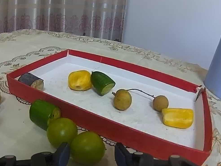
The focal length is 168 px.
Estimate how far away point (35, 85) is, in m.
0.247
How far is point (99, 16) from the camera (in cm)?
120.0
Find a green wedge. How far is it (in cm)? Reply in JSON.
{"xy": [102, 82], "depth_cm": 26.6}
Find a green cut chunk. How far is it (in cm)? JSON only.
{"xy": [43, 114], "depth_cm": 19.3}
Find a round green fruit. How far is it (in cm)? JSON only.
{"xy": [87, 147], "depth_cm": 15.8}
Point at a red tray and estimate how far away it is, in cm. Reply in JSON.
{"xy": [119, 130], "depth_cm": 18.3}
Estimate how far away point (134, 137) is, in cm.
17.9
